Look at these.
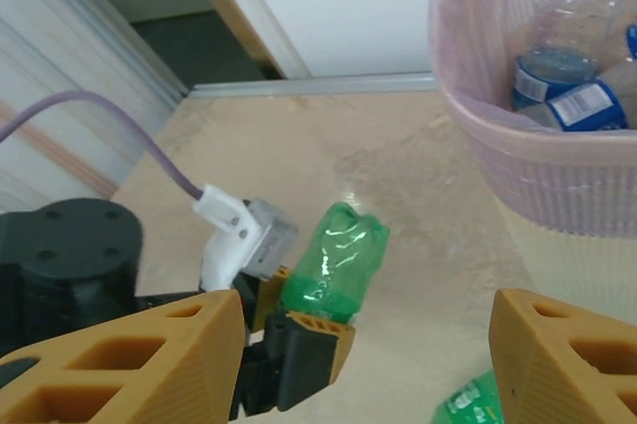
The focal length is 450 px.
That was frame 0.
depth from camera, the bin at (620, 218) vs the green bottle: closer
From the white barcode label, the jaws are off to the left as seen in the photo.
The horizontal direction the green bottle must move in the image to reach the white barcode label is right.
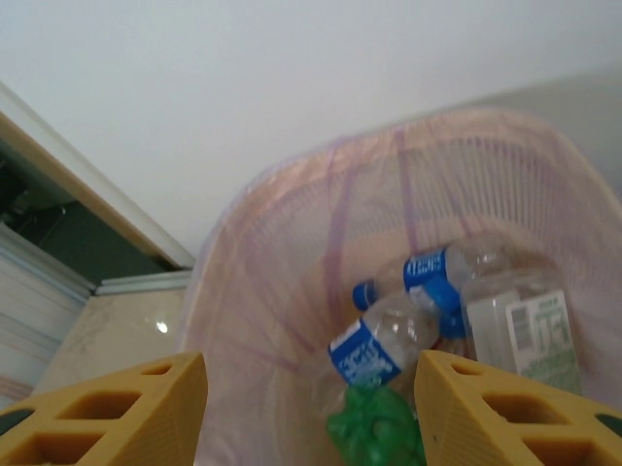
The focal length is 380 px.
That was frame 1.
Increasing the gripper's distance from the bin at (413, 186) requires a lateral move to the left.
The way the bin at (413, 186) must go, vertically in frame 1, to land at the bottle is down.
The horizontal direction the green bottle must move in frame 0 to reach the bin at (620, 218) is right.
